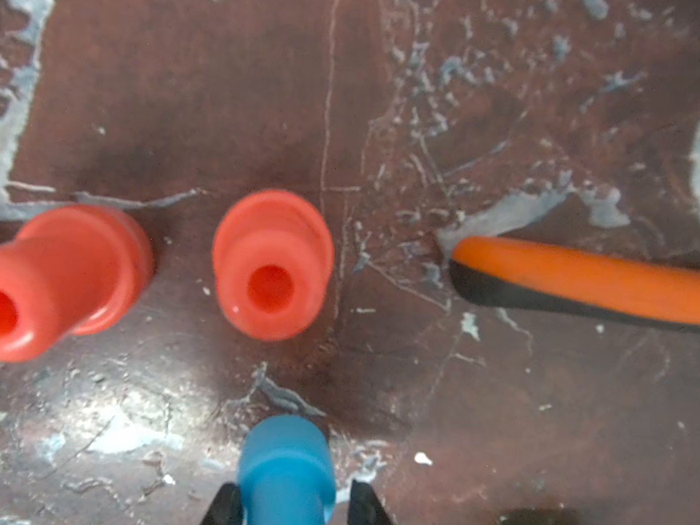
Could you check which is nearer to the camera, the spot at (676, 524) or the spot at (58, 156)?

the spot at (58, 156)

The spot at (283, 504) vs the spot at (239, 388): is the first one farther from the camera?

no

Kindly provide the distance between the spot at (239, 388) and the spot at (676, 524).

approximately 147 mm

